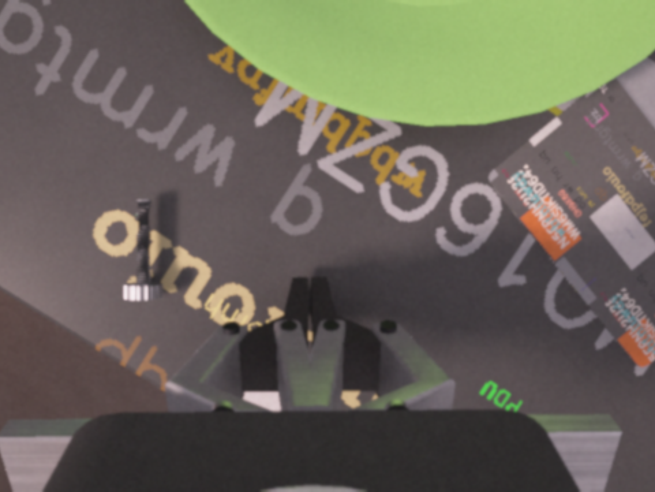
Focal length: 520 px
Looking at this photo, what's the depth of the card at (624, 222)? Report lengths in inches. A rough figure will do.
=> 7 in
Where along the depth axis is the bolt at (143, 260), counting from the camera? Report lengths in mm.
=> 165 mm
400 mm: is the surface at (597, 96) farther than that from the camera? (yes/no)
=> no
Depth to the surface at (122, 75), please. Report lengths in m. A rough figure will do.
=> 0.17 m
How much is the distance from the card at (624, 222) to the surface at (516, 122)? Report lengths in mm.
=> 50 mm
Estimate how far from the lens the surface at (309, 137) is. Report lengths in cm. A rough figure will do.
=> 17 cm
